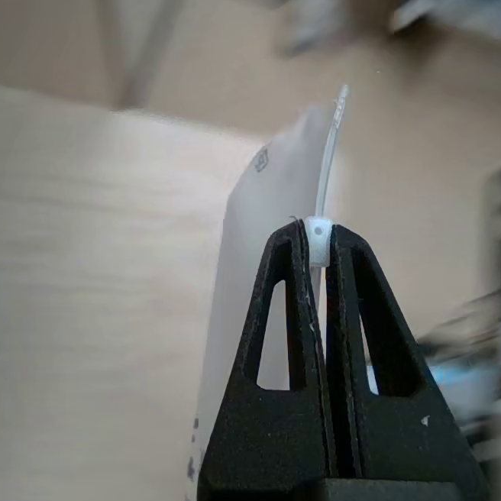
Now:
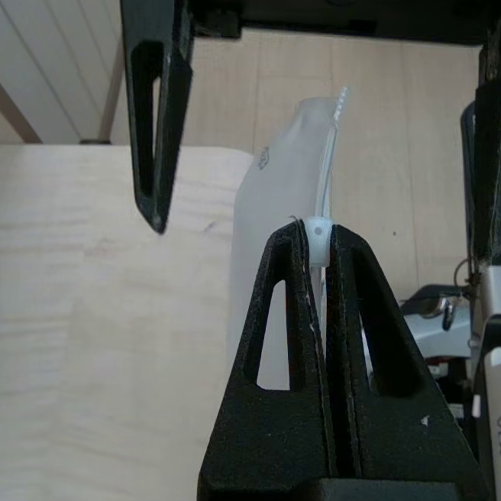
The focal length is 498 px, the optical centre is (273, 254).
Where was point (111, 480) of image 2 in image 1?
[178, 463]
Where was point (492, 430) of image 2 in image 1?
[500, 478]
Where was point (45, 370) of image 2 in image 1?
[120, 342]
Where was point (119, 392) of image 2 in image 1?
[193, 375]
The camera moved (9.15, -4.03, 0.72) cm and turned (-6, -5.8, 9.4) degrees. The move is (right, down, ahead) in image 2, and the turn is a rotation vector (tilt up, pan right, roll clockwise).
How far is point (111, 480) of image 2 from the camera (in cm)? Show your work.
Same point in image 1: (178, 463)
Lens distortion: small
Corrected for the turn = (178, 463) rotated by (6, 5.8, -9.4) degrees = (261, 410)
Shift in x = 261 - 111 = 150 px
Pixels from centre = 261 - 273 = -12 px
Depth = (focal length * move right - pixels from centre * move ahead) / shift = (498 * 9.15 - (-12) * 0.72) / 150 = (4556.7 - (-8.64)) / 150 = 4565.34 / 150 = 30.4 cm
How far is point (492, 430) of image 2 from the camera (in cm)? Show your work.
Same point in image 1: (500, 478)
Lens distortion: small
Corrected for the turn = (500, 478) rotated by (6, 5.8, -9.4) degrees = (585, 384)
Shift in x = 585 - 492 = 93 px
Pixels from centre = 585 - 273 = 312 px
Depth = (focal length * move right - pixels from centre * move ahead) / shift = (498 * 9.15 - 312 * 0.72) / 93 = (4556.7 - 224.64) / 93 = 4332.06 / 93 = 46.6 cm
